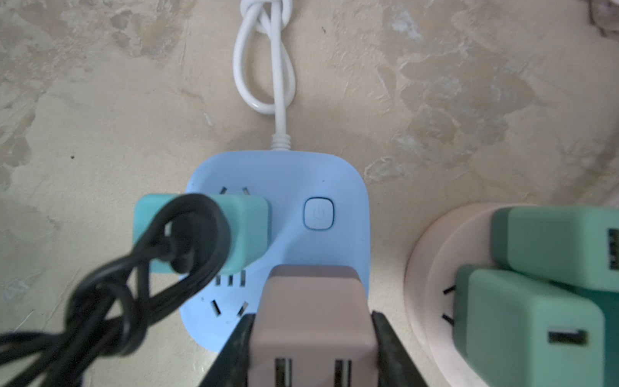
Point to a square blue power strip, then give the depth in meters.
(341, 181), 0.122m
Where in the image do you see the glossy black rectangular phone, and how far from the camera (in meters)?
I don't see the glossy black rectangular phone anywhere in the frame.
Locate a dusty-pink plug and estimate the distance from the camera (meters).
(312, 341), 0.075m
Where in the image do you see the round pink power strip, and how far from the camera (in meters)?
(430, 277), 0.130m
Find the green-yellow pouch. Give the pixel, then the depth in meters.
This image doesn't seem to have a green-yellow pouch in it.
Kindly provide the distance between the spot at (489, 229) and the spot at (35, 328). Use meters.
I'd say 0.274m.
